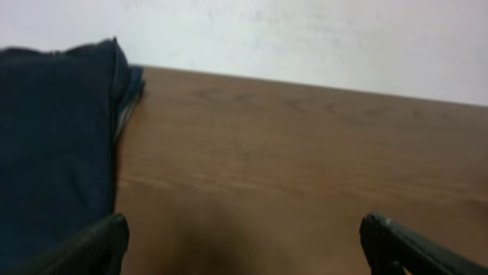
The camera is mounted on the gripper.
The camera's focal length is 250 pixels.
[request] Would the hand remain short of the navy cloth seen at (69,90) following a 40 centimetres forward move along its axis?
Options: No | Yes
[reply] No
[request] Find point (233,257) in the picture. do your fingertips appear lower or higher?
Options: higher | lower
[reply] higher
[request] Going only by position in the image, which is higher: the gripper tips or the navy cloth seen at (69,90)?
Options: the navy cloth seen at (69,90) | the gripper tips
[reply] the navy cloth seen at (69,90)
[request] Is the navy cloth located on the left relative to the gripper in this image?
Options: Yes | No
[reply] Yes
